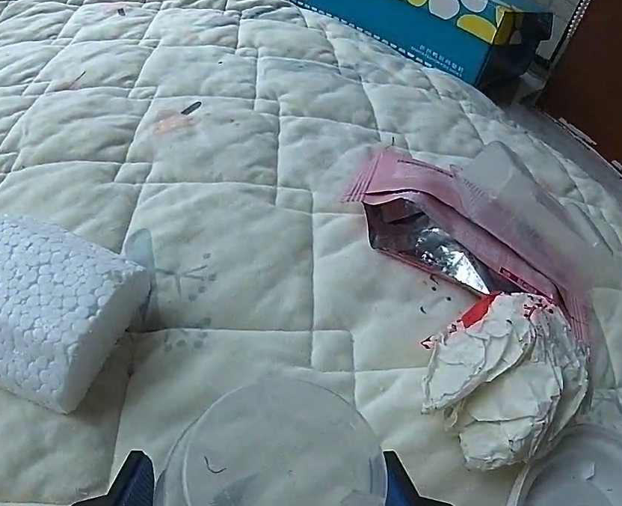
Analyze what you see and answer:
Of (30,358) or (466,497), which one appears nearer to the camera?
(30,358)

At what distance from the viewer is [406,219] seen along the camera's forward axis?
190 millimetres

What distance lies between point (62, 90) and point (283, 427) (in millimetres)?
248

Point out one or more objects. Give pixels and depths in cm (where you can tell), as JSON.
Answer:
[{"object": "foam block", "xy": [36, 315], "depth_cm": 11.7}, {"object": "white quilt", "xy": [111, 98], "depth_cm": 24.1}, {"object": "pink foil pouch", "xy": [417, 195], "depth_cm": 18.8}, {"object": "crumpled paper ball", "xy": [507, 390], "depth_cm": 12.4}, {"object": "clear plastic tray", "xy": [522, 195]}, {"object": "clear plastic cup", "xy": [268, 495]}]

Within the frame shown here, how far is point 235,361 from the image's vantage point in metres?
0.15

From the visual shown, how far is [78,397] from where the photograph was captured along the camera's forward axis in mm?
121

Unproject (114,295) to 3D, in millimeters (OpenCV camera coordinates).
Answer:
(-59, 11, 130)

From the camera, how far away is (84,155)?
204 mm

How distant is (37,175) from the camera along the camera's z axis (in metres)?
0.19

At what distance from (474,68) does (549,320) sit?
0.890 feet

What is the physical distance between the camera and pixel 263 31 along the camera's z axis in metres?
0.33

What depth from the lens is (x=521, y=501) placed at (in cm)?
12.7

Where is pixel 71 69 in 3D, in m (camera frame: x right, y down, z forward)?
(-0.152, -0.130, 0.260)

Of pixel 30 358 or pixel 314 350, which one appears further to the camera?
pixel 314 350

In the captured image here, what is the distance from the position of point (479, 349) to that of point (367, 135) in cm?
16.2

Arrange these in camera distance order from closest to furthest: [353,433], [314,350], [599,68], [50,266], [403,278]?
[353,433]
[50,266]
[314,350]
[403,278]
[599,68]

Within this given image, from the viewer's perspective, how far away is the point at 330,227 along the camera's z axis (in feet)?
0.66

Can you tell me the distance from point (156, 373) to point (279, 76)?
214mm
